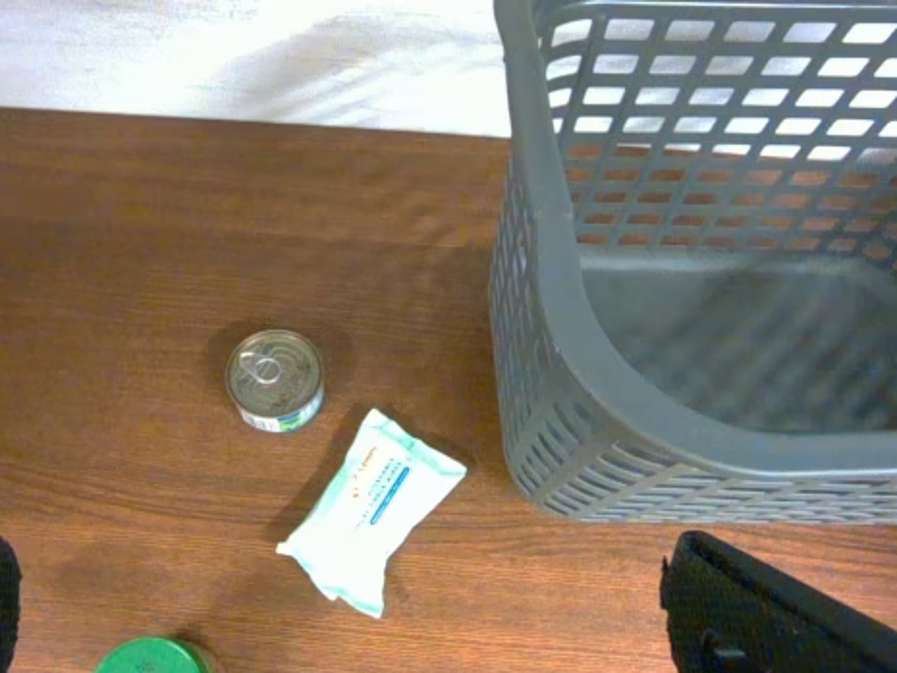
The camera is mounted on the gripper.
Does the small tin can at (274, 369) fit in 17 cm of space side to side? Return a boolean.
True
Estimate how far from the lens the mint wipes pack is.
44.9 cm.
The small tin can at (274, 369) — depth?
48.5 cm.
